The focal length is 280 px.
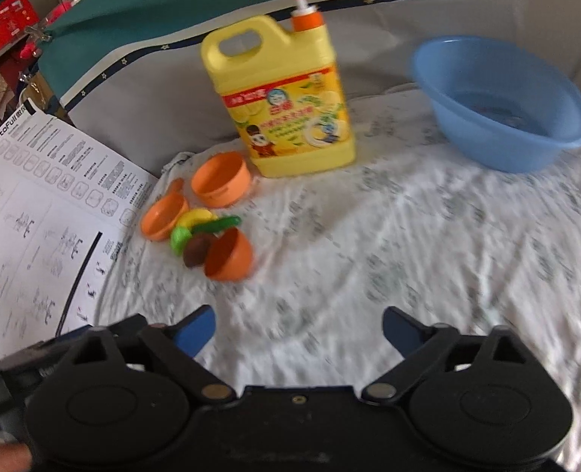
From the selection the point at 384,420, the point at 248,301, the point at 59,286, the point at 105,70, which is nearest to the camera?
the point at 384,420

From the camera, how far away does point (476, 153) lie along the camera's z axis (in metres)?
0.29

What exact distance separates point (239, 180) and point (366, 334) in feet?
0.87

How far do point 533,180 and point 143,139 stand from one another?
2.375 ft

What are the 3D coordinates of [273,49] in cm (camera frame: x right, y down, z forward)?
(-2.0, -20.2, 25.5)

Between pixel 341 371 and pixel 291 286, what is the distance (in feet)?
0.34

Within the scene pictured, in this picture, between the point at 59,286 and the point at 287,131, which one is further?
the point at 59,286

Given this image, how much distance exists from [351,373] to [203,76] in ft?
1.64

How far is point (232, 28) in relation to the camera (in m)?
0.25

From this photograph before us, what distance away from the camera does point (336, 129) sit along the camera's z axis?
32.9 centimetres

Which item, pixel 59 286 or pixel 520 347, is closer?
pixel 520 347

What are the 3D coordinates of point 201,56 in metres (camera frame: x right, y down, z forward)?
(-0.107, -0.214, 0.272)

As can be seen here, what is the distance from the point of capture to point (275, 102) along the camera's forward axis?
0.996 ft

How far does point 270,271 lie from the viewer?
0.31m

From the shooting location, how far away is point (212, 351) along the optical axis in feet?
0.91

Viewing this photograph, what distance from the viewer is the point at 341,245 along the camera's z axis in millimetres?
302

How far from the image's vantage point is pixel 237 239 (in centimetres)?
29.4

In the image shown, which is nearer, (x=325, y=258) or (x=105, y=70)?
(x=325, y=258)

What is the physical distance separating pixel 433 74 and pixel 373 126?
5.17 inches

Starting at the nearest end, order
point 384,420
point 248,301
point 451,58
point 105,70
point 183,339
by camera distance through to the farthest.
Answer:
1. point 384,420
2. point 183,339
3. point 248,301
4. point 451,58
5. point 105,70

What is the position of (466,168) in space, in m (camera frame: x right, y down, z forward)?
(0.225, -0.088, 0.301)

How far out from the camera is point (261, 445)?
4.0 centimetres

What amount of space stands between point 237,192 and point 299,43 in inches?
8.64
